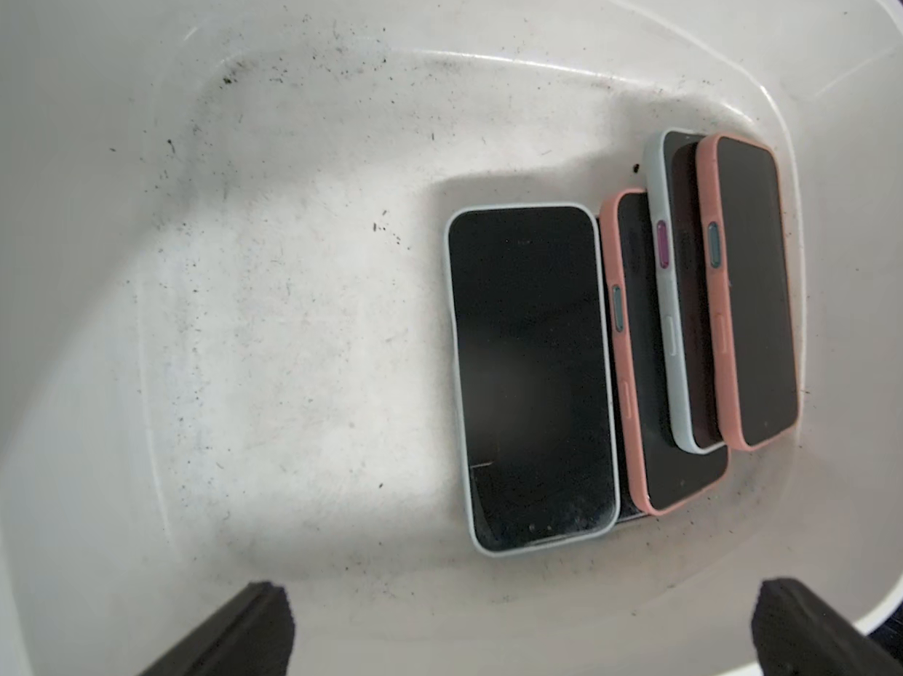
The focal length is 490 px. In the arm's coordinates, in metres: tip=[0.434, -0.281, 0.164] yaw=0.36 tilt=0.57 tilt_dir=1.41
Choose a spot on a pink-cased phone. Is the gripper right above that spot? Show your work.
Pink-cased phone: at (739, 187)
Where the gripper would land: (428, 449)
Error right in the image: about 0.145 m
Error up in the image: about 0.119 m
Image right, in the arm's axes = (cos(yaw), sin(yaw)) = (cos(0.36), sin(0.36)) = (0.936, 0.352)
Image up, in the arm's axes = (-sin(yaw), cos(yaw)) = (-0.352, 0.936)
Move = error right * image right + error up * image up = 0.145 * (0.936, 0.352) + 0.119 * (-0.352, 0.936) = (0.094, 0.162) m
New position = tip + move = (0.434, -0.281) + (0.094, 0.162) = (0.528, -0.119) m
Length of the move = sqrt(0.094^2 + 0.162^2) = 0.187 m
Lined up (within 0.02 m)? 0.187 >= 0.02, so no
